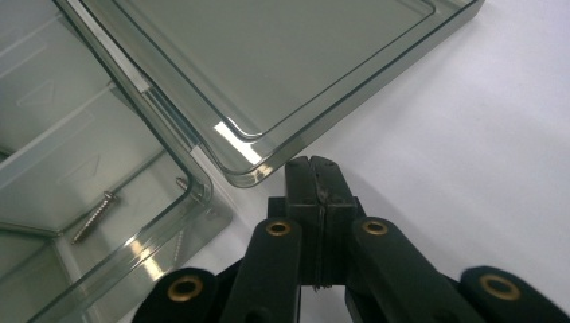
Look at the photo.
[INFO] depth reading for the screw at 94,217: 120 mm
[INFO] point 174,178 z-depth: 123 mm
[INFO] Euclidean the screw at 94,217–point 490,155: 157 mm
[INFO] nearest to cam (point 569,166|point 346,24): point 569,166
